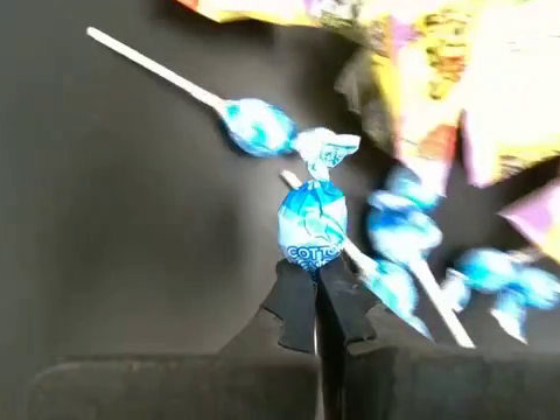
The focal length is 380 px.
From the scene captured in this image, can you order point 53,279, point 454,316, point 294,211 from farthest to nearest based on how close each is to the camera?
1. point 454,316
2. point 53,279
3. point 294,211

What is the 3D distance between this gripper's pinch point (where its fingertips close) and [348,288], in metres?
0.027

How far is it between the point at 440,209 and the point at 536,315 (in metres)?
0.083

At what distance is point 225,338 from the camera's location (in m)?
0.154

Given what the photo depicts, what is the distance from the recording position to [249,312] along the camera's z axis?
0.156m

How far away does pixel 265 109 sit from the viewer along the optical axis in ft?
0.453

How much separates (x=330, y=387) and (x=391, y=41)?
4.24 inches

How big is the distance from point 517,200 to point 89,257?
0.640ft

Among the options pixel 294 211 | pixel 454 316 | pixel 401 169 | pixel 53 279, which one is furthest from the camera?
pixel 454 316

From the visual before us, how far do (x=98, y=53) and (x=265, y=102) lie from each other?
0.064 m

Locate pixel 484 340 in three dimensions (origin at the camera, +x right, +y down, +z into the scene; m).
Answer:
(0.102, 0.065, 0.191)

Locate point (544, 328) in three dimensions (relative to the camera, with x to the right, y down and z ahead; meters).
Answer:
(0.138, 0.062, 0.202)

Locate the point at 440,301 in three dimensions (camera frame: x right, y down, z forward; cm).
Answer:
(7.1, 4.1, 17.1)

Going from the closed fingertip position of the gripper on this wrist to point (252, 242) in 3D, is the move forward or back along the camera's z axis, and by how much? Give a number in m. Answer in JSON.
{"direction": "forward", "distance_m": 0.046}

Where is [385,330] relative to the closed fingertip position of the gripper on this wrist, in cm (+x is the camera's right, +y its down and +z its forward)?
(1.2, 0.2, -4.3)

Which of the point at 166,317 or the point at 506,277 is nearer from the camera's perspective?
the point at 166,317

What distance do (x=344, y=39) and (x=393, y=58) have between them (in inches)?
1.60

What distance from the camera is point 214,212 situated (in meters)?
0.150

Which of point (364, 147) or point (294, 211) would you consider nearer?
point (294, 211)

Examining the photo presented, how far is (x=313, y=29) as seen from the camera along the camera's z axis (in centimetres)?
15.6

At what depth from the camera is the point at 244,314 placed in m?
0.156

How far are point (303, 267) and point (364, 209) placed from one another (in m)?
0.076

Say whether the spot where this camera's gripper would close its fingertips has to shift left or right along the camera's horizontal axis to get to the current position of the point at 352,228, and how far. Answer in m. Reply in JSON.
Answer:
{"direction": "right", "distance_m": 0.025}

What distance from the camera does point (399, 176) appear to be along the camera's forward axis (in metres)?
0.156

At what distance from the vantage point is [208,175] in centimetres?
14.8

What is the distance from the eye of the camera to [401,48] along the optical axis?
12.8 cm
